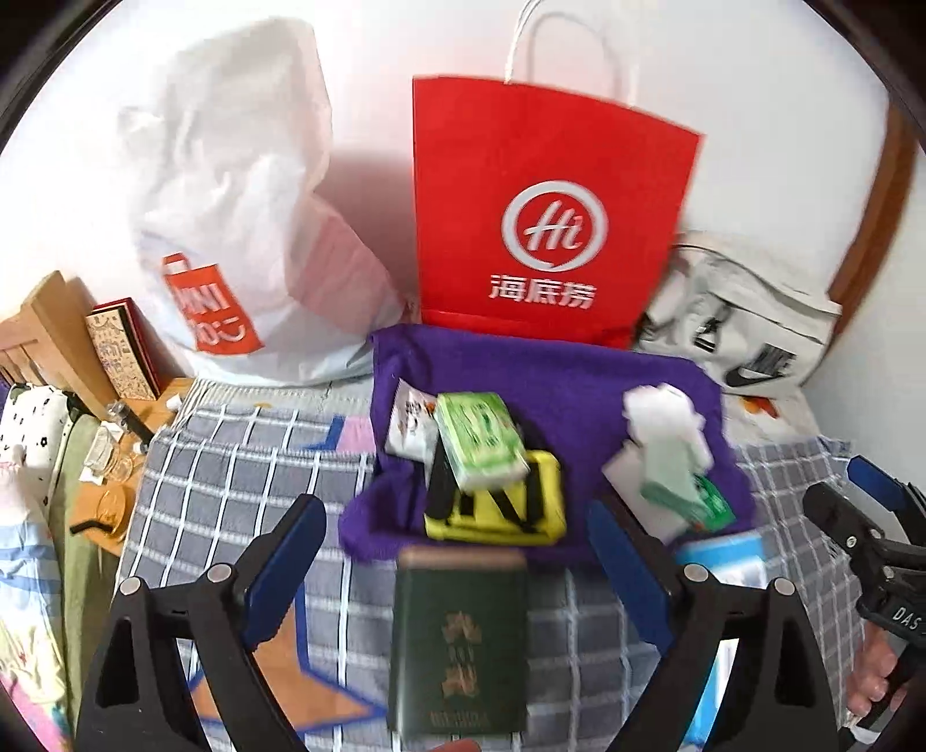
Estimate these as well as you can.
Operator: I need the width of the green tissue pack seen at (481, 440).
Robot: 5.6 cm
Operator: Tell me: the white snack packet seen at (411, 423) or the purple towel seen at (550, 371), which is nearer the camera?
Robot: the white snack packet
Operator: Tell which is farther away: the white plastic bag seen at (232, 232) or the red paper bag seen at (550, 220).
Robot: the red paper bag
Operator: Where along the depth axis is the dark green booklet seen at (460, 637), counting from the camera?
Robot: 16.7 cm
